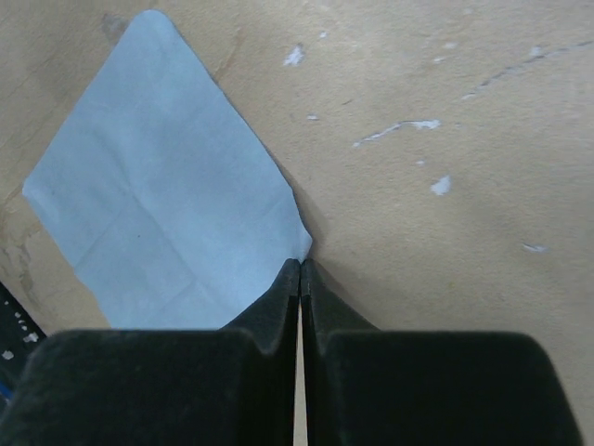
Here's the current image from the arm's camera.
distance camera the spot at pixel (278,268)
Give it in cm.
Close to 15.8 centimeters.
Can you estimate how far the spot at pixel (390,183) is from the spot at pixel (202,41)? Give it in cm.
About 9.4 centimeters.
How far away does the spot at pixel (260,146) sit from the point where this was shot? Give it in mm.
148 millimeters from the camera.
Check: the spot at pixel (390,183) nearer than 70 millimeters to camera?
no
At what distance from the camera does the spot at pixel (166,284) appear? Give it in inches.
It's about 7.2 inches away.
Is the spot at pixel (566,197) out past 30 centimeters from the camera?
no
